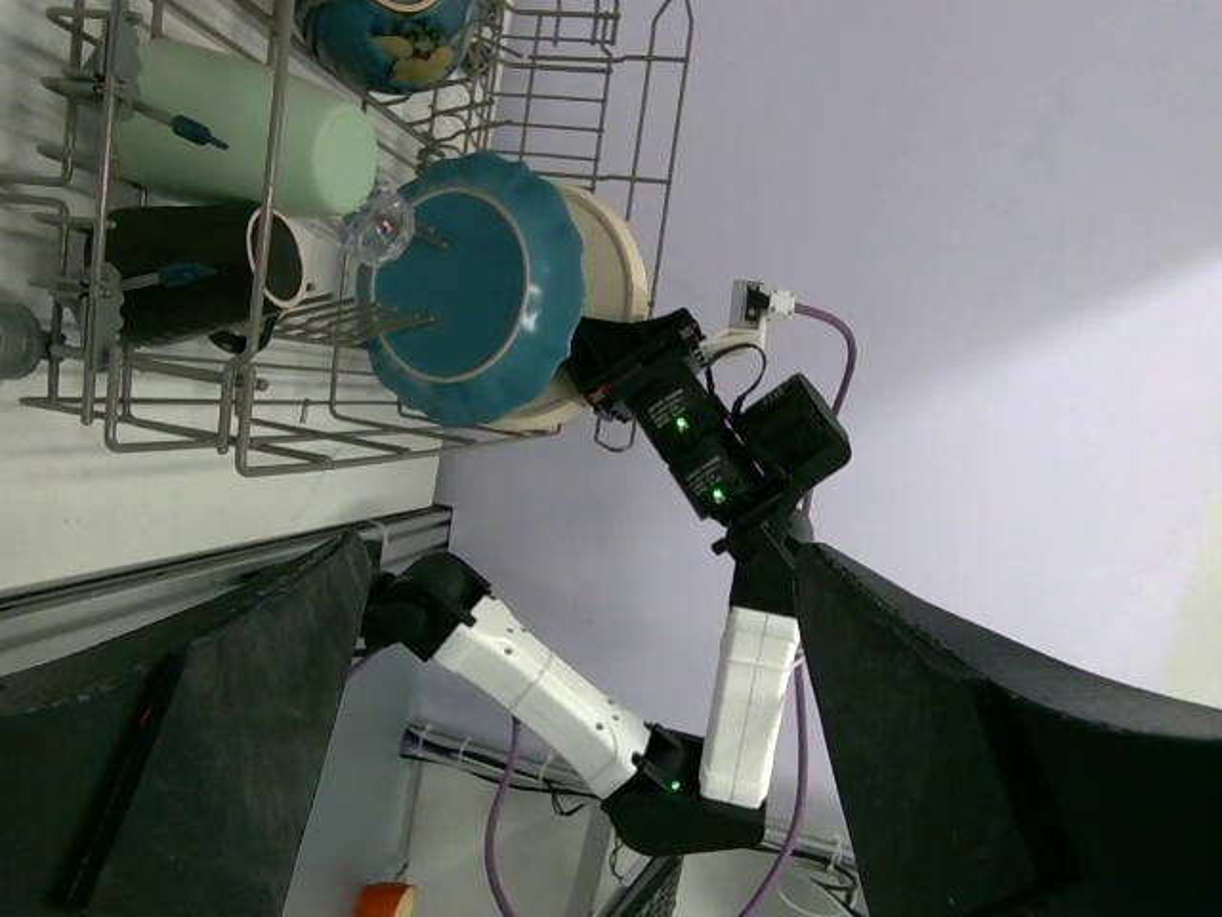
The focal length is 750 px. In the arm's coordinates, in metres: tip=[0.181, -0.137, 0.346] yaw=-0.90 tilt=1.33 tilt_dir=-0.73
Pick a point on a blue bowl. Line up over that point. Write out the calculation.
Blue bowl: pixel (503, 281)
Spot straight below the gripper: left of the picture
Error right in the picture ~ 0.351 m
Error up in the picture ~ -0.138 m
Picture right, in the arm's axes = (cos(yaw), sin(yaw)) = (cos(-0.90), sin(-0.90)) = (0.622, -0.783)
Picture up, in the arm's axes = (-sin(yaw), cos(yaw)) = (0.783, 0.622)
Move = error right * picture right + error up * picture up = 0.351 * (0.622, -0.783) + (-0.138) * (0.783, 0.622) = (0.110, -0.361) m
Goal = tip + move = (0.181, -0.137) + (0.110, -0.361) = (0.291, -0.498) m
Distance to move = sqrt(0.110**2 + (-0.361)**2) = 0.377 m
Lined up to begin with (within 0.02 m)? 0.377 >= 0.02, so no
